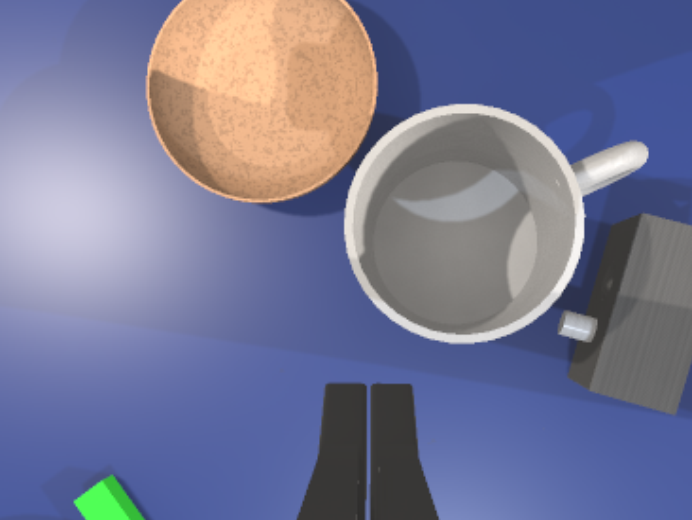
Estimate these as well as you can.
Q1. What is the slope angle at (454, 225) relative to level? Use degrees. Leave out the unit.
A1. 0

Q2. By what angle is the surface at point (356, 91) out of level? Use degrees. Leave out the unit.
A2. 38

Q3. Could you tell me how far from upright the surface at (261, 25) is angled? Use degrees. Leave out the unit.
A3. 62

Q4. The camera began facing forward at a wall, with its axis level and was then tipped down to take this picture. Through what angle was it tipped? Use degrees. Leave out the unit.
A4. 82

